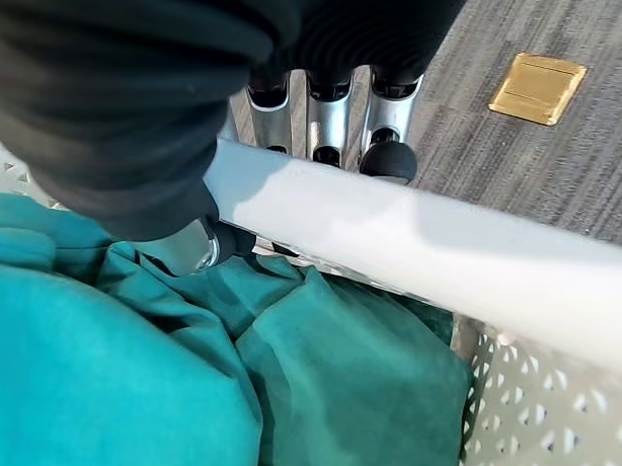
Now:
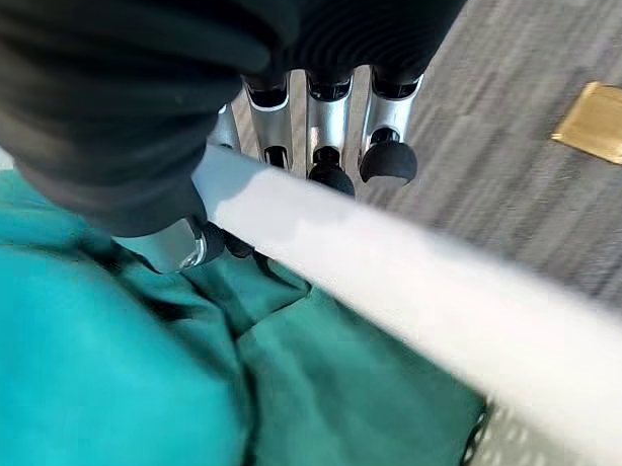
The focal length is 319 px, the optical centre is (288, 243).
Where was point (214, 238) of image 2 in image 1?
on the gripper
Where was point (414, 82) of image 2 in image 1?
on the gripper
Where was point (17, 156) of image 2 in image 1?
on the gripper
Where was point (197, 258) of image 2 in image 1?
on the gripper
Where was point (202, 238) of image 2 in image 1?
on the gripper
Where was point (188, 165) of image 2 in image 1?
on the gripper
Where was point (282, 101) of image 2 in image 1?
on the gripper
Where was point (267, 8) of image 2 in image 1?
on the gripper
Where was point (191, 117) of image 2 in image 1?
on the gripper
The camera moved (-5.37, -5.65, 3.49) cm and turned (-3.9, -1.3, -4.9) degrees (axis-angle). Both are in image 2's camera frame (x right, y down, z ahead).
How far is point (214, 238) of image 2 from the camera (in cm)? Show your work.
Same point in image 1: it moves with the camera, so can't triangulate
Depth by eye ≈ 10.0 cm
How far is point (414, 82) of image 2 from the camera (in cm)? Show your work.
Same point in image 1: it moves with the camera, so can't triangulate
Depth by eye ≈ 9.9 cm
